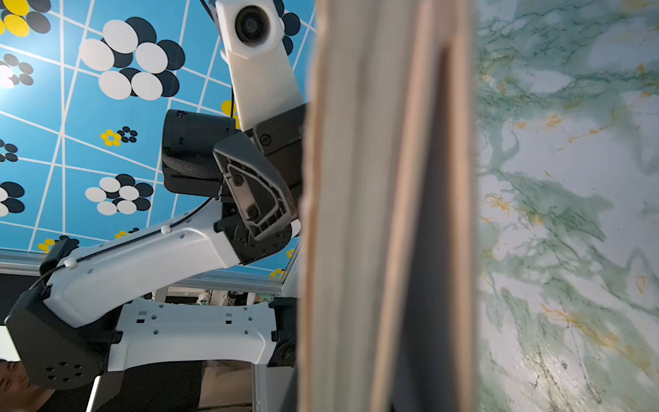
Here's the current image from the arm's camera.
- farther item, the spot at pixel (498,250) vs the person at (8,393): The person at (8,393)
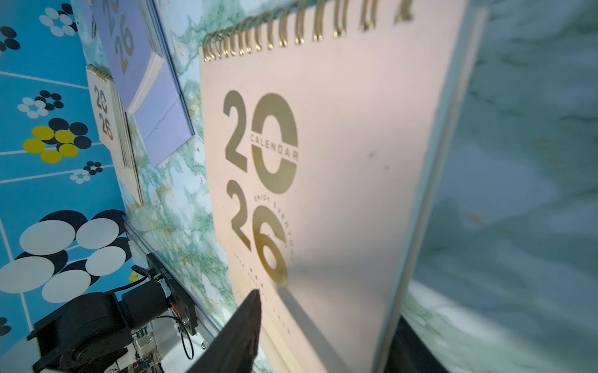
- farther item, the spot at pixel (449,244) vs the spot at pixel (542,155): The spot at pixel (449,244)
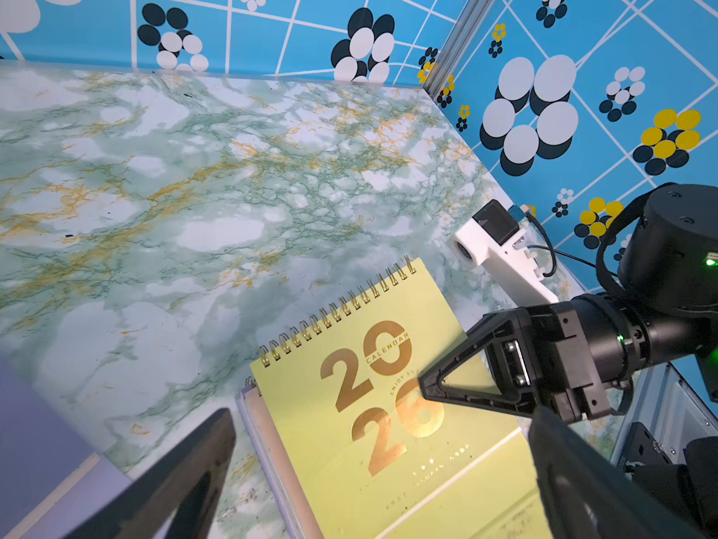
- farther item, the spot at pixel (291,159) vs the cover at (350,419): The spot at pixel (291,159)
